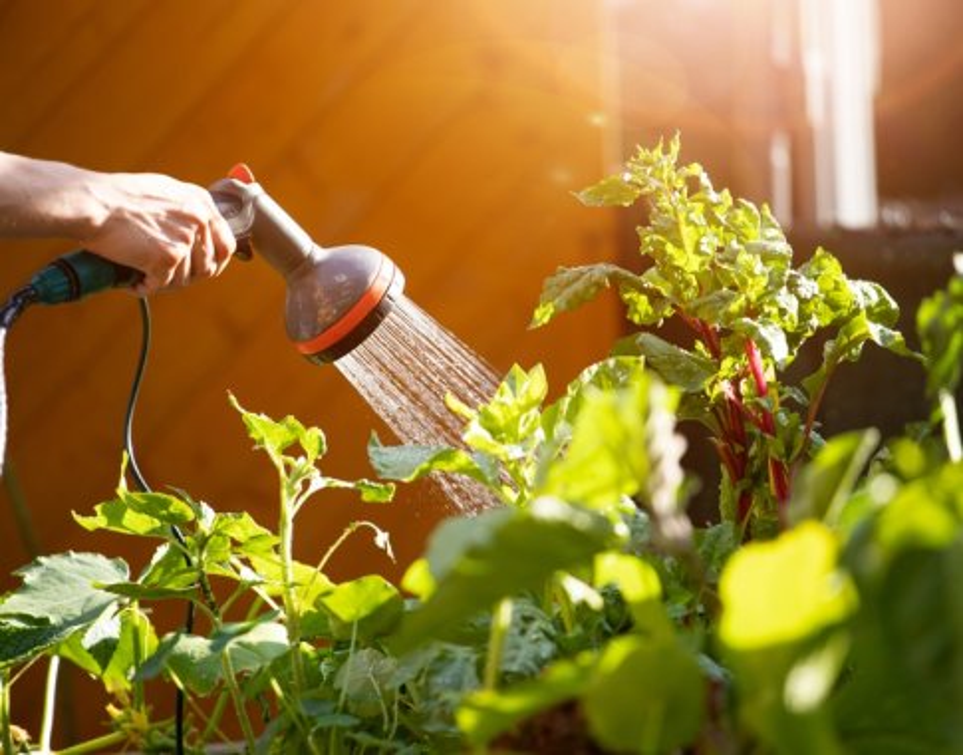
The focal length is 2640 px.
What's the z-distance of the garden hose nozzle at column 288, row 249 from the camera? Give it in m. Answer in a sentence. The scene depth at the garden hose nozzle at column 288, row 249 is 2.06 meters.
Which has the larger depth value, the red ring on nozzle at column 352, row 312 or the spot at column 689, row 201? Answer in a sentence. Comparing the red ring on nozzle at column 352, row 312 with the spot at column 689, row 201, the object at greater depth is the red ring on nozzle at column 352, row 312.
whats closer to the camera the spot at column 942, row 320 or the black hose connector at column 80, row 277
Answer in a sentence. Of the black hose connector at column 80, row 277 and the spot at column 942, row 320, the one nearer the lens is the spot at column 942, row 320.
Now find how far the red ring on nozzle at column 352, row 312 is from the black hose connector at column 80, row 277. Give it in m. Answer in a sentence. The distance of the black hose connector at column 80, row 277 from the red ring on nozzle at column 352, row 312 is about 0.23 meters.
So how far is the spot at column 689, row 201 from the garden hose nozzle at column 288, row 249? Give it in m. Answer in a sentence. The vector from the spot at column 689, row 201 to the garden hose nozzle at column 288, row 249 has a length of 0.49 meters.
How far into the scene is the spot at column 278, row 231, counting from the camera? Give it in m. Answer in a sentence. The distance between the lens and the spot at column 278, row 231 is 2.05 meters.
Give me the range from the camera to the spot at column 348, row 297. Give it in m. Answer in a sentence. Relative to the camera, the spot at column 348, row 297 sits at a depth of 1.99 meters.
